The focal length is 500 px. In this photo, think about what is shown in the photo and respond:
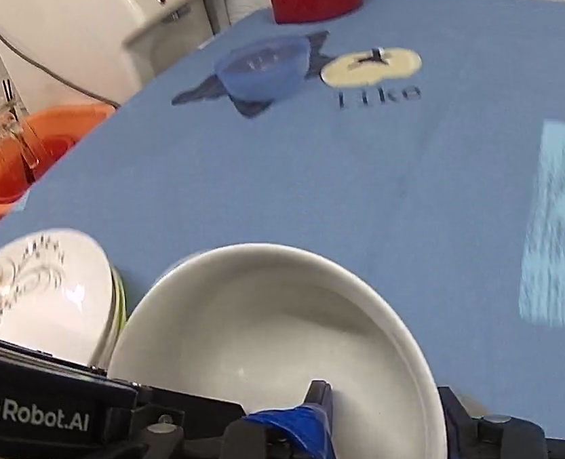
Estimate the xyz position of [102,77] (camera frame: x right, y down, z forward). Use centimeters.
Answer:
(-31.6, -26.0, 80.7)

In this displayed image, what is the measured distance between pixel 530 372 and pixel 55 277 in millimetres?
313

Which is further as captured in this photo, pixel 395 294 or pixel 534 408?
pixel 395 294

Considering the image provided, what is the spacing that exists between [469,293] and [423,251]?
42 mm

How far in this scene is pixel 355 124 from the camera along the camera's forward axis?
426 mm

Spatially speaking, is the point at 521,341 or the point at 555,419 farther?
the point at 521,341

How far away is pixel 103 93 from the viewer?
0.835 metres

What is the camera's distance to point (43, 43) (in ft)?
2.656

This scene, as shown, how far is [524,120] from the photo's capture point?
371mm

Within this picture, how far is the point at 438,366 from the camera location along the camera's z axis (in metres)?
0.233

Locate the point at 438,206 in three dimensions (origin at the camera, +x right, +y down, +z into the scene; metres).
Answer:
(0.101, -0.016, 0.319)

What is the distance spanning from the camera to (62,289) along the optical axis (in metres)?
0.334

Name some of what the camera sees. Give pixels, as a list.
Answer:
- blue bowl [262, 67]

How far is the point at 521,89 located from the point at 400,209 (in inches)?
7.82

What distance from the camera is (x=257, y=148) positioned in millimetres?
437

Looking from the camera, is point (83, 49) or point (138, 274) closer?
point (138, 274)

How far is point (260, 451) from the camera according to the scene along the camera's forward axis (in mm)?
77

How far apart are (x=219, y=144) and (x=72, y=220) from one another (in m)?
0.154
